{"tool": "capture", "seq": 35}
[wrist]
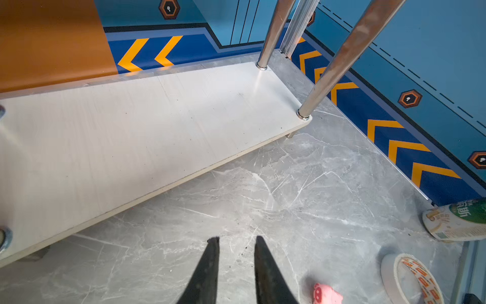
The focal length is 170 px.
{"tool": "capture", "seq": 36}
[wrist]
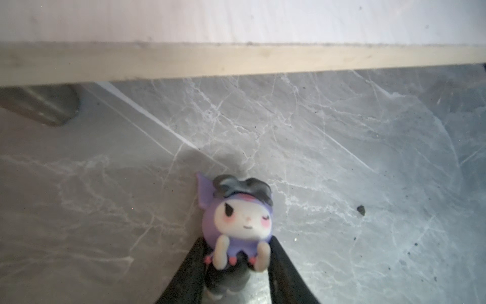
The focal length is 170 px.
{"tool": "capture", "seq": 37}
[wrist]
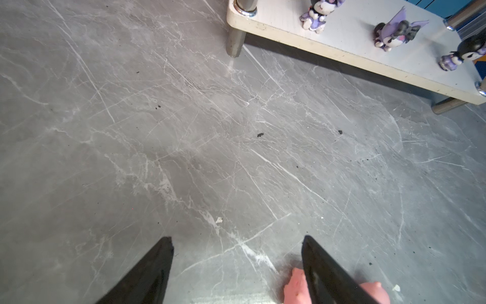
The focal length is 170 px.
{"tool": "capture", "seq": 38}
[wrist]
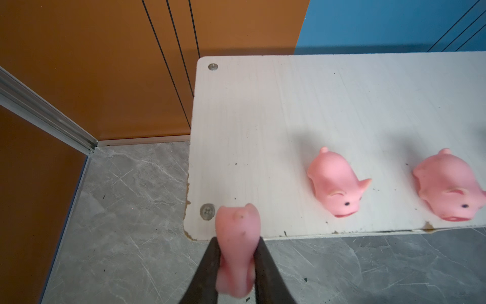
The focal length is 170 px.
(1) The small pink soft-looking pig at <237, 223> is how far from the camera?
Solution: roughly 0.078 m
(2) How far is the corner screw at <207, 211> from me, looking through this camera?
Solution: roughly 0.136 m
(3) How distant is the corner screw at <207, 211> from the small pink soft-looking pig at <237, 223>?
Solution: roughly 0.064 m
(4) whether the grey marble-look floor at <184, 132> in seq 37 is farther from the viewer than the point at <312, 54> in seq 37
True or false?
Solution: false
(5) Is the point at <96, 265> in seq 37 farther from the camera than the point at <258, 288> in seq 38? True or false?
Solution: true
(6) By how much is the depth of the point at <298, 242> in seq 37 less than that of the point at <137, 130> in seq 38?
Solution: 0.352 m
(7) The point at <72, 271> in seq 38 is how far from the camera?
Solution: roughly 0.406 m
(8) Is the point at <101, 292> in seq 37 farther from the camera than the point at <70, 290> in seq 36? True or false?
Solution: true
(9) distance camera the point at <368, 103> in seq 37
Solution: roughly 0.319 m
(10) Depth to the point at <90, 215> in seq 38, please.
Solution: roughly 0.461 m
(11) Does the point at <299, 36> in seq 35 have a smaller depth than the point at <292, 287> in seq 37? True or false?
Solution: false
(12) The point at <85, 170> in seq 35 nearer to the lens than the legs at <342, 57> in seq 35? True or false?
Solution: true
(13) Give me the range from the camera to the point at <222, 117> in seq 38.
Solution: roughly 0.177 m
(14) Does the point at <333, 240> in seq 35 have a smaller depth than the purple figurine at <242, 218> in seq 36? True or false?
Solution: false
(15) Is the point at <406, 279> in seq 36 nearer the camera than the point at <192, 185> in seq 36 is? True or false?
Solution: false
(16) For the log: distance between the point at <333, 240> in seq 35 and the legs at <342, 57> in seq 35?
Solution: roughly 0.297 m
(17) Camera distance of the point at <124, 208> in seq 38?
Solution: roughly 0.469 m
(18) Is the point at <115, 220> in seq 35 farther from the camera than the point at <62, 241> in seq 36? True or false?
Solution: true
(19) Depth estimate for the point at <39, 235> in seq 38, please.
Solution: roughly 0.415 m
